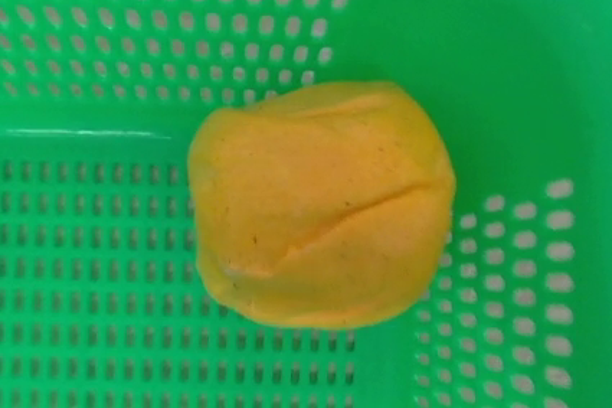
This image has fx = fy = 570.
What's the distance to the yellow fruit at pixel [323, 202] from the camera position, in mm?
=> 137
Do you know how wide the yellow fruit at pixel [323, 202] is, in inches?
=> 2.6
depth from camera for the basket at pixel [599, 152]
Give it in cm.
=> 12.2
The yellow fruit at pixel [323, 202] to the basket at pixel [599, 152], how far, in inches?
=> 2.4
